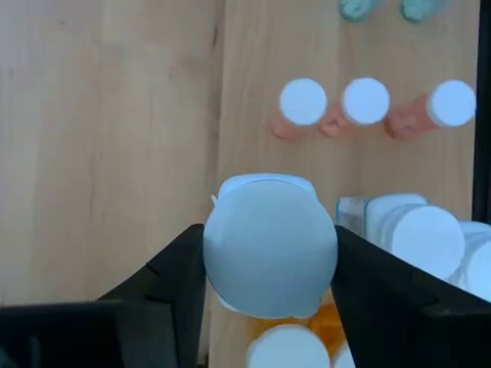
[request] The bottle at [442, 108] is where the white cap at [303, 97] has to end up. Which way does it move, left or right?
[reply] Right
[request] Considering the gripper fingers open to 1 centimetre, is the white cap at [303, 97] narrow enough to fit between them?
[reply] Nope
